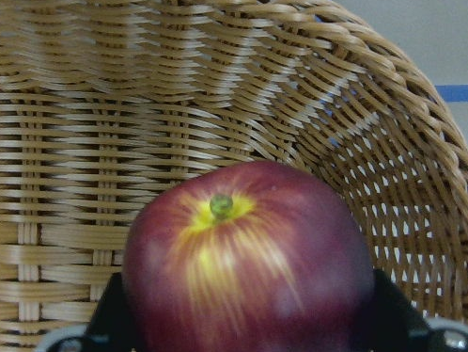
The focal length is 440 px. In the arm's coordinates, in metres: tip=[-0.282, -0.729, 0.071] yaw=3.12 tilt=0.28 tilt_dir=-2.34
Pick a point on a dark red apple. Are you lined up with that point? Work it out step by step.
Dark red apple: pixel (249, 275)
Where the gripper would land: (245, 287)
Offset right in the image ≈ -0.009 m
Offset up in the image ≈ 0.014 m
Image right, in the arm's axes = (cos(yaw), sin(yaw)) = (cos(3.12), sin(3.12)) = (-1.000, 0.022)
Image up, in the arm's axes = (-sin(yaw), cos(yaw)) = (-0.022, -1.000)
Move = offset right × image right + offset up × image up = -0.009 × (-1.000, 0.022) + 0.014 × (-0.022, -1.000) = (0.009, -0.014) m
New position = tip + move = (-0.282, -0.729) + (0.009, -0.014) = (-0.273, -0.743) m
Length of the move = √(0.009² + (-0.014)²) = 0.017 m
Lined up (within 0.02 m)? 0.017 < 0.02, so yes
